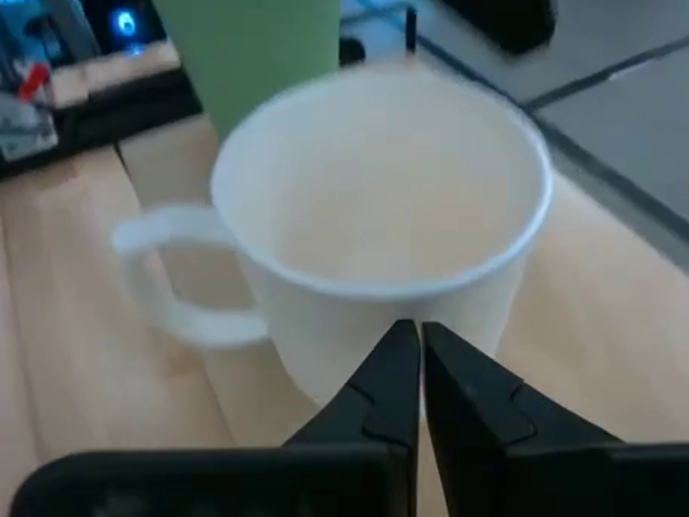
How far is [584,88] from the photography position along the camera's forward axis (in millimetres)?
2027

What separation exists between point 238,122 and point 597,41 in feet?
8.540

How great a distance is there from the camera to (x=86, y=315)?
15.68 inches

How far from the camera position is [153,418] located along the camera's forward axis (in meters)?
0.340

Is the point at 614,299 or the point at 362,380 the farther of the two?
the point at 614,299

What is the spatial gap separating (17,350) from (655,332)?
1.377ft

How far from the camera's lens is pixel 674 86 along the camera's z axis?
1.984m

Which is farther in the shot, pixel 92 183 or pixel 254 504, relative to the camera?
pixel 92 183

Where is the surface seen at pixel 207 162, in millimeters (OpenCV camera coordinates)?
(-75, -53, 275)

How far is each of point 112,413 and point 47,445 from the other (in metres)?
0.042

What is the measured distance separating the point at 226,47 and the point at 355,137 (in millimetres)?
70

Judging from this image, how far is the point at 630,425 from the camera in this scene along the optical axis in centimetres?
16.7

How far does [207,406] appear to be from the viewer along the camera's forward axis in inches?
13.47

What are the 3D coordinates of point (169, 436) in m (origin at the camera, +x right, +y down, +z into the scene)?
(-0.114, 0.117, 0.331)

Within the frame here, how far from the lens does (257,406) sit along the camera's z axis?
0.339 meters

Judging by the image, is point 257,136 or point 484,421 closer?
point 484,421

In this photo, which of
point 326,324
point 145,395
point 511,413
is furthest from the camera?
point 145,395

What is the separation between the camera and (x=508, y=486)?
0.058 metres

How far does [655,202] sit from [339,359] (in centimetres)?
180.3

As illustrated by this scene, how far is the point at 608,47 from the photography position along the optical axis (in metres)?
2.218

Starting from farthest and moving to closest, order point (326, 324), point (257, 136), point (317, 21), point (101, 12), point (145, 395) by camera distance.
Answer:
point (101, 12)
point (145, 395)
point (317, 21)
point (257, 136)
point (326, 324)

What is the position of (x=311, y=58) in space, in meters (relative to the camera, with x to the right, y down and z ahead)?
(-0.013, -0.082, 0.200)

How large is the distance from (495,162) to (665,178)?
74.08 inches
